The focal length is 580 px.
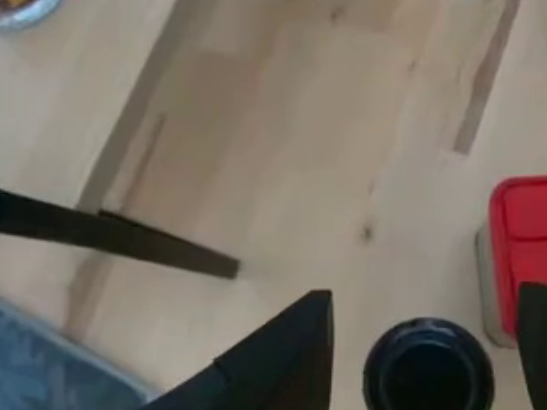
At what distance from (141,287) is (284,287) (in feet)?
0.261

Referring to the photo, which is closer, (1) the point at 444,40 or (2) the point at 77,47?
(2) the point at 77,47

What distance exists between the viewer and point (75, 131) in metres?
0.192

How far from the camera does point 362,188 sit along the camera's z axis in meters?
0.315

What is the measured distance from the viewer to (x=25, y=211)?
0.160m

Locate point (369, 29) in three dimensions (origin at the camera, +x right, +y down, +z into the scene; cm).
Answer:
(5.8, -10.4, 33.8)

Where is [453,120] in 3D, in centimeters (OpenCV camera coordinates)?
(10.0, -4.7, 31.1)

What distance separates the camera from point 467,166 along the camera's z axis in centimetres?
30.3

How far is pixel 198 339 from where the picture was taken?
1.037 feet

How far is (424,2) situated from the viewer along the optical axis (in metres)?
0.334

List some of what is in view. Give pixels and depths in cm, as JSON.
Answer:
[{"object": "small dark-lidded jar", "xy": [430, 384], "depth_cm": 18.3}]

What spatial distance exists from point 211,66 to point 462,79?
0.488ft

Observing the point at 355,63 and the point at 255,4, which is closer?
the point at 355,63

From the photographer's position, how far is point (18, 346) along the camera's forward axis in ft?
1.085

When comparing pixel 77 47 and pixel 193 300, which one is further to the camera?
pixel 193 300

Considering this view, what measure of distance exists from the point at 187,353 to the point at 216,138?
0.398 ft

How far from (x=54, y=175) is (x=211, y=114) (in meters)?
0.168

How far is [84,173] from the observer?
18.7 cm
